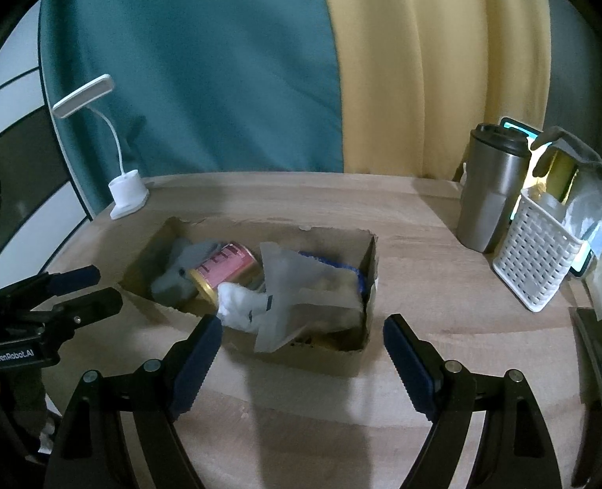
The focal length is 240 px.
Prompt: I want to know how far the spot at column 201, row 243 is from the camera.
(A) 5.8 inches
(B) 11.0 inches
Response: (B) 11.0 inches

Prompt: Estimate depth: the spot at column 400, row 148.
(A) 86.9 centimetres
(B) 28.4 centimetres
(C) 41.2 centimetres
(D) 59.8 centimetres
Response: (C) 41.2 centimetres

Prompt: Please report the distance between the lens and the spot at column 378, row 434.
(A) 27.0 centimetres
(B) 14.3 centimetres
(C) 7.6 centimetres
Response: (B) 14.3 centimetres

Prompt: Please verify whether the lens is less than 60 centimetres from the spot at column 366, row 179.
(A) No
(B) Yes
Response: (B) Yes

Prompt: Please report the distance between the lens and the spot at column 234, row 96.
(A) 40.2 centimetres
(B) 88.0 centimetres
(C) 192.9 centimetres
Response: (A) 40.2 centimetres

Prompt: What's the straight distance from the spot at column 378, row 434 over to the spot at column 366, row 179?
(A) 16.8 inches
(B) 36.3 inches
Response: (A) 16.8 inches

